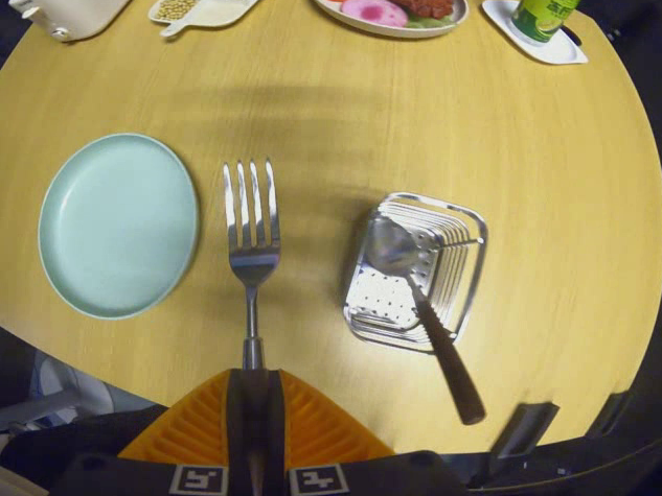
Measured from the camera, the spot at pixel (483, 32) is 0.325 metres away.
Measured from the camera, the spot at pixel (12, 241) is 0.304 metres away.
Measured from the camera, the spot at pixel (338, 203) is 0.303 metres away.
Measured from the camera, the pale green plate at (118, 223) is 0.300 metres away.
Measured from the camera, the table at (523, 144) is 0.306 metres away.
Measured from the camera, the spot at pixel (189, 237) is 0.292 metres away.
